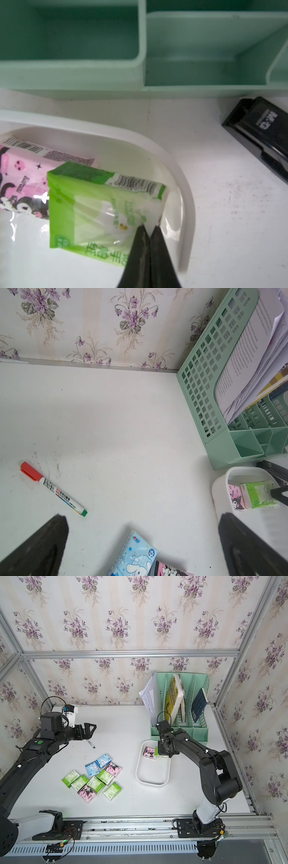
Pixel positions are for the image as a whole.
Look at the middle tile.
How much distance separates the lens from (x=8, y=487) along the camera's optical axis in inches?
10.91

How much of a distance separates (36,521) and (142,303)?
49.2 cm

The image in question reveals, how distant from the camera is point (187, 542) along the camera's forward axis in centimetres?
33.0

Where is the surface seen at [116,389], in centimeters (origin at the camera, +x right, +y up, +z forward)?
(-7.8, 11.1, 45.0)

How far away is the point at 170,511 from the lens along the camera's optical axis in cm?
34.7

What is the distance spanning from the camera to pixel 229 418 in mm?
375

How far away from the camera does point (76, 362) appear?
1.535 ft

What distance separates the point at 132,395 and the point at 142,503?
0.875 feet

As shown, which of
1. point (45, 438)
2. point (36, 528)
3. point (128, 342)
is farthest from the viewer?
point (128, 342)

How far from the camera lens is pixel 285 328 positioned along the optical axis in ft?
0.761

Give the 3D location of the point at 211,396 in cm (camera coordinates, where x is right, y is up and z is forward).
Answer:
(17.9, 8.9, 42.5)

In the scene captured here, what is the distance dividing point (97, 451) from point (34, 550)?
0.291m

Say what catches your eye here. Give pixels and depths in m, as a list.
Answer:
- red-capped marker pen (52, 488): 0.290 m

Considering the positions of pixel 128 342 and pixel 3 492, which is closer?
pixel 3 492

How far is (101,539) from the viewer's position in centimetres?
28.7

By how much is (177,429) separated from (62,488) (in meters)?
0.308

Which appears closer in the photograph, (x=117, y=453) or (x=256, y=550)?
(x=256, y=550)

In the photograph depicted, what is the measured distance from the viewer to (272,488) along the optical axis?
386mm
